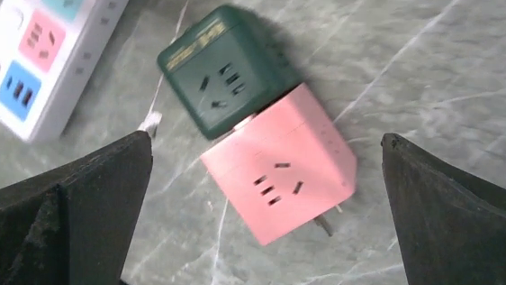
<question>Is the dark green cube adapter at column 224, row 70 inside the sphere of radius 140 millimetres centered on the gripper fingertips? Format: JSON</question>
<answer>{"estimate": true}</answer>
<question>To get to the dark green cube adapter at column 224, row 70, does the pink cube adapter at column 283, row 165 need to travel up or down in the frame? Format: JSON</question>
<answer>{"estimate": "up"}</answer>
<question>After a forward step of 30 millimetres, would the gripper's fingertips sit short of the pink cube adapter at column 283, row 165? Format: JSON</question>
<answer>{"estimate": false}</answer>
